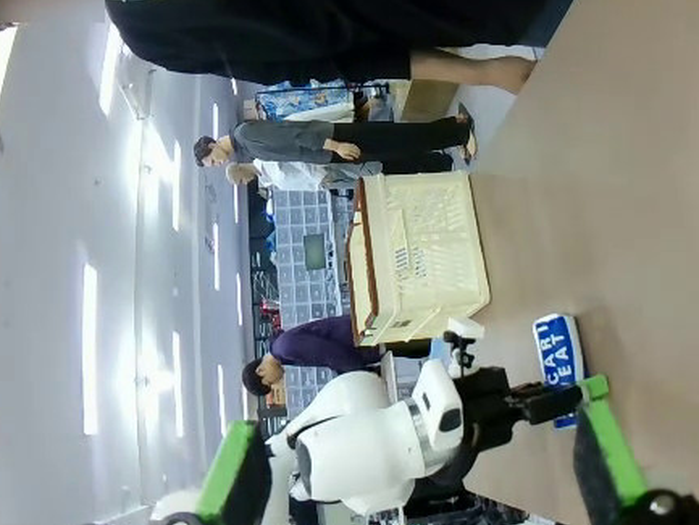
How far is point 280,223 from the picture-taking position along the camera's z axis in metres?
4.988

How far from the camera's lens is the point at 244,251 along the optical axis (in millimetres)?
5114

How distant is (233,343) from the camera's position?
5.082 m

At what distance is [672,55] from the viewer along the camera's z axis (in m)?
0.447

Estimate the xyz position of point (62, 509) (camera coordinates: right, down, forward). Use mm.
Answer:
(-1433, 1240, 2511)

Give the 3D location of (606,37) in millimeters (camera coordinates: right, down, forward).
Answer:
(277, -241, 559)

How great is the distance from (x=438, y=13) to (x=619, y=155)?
0.330 meters

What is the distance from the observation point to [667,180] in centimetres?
49.4

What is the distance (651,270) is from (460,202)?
0.449 meters

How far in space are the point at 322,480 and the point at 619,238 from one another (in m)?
0.413

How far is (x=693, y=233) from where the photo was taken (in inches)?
18.22

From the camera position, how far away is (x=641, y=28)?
48.7 cm

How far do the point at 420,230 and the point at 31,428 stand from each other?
232.4 cm

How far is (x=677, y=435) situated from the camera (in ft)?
1.658

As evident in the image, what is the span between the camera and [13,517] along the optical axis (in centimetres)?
211.0

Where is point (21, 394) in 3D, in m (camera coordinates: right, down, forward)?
(-1.494, 0.613, 2.348)
